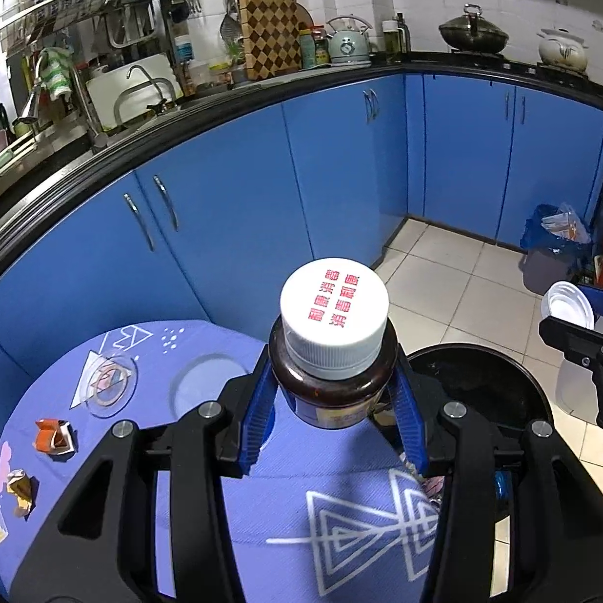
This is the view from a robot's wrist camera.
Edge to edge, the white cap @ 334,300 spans twenty-six millimetres.
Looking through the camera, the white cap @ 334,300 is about seventy-eight millimetres away.
